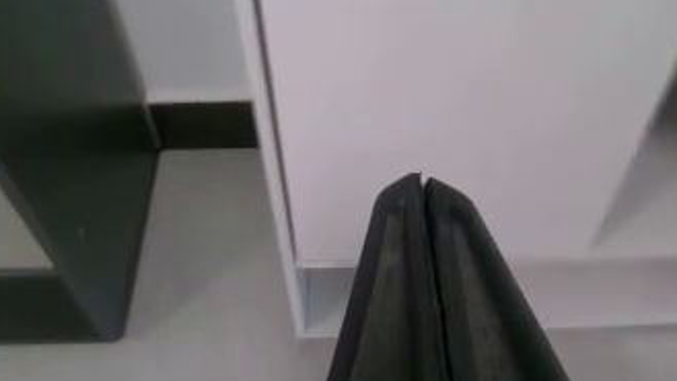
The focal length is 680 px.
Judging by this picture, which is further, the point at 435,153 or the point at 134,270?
the point at 134,270

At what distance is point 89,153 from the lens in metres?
0.618

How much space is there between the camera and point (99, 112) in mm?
645

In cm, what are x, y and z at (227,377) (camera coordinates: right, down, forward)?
(-10.6, 18.0, 63.7)

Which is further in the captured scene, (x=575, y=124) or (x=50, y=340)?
(x=50, y=340)

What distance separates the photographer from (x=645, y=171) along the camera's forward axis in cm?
59.1

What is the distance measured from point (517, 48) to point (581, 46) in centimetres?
3.8

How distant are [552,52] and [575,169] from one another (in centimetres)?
10.9

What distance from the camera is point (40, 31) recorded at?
0.532 meters

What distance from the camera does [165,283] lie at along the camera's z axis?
2.317ft

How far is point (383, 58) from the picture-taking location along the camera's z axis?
40.2 cm

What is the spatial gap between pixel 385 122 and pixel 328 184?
2.79 inches

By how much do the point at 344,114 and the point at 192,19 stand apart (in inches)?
13.23

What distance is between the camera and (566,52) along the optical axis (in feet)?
1.310

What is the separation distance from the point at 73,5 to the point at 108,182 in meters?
0.164

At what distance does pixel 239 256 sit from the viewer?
0.725m

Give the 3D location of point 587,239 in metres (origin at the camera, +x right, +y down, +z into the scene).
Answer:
(0.202, 0.040, 0.534)

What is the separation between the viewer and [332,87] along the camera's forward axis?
0.420 metres

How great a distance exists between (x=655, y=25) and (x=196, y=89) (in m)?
0.516

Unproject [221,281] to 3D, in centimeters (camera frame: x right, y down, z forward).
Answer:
(-12.2, 9.6, 70.6)

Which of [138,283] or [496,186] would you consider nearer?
[496,186]
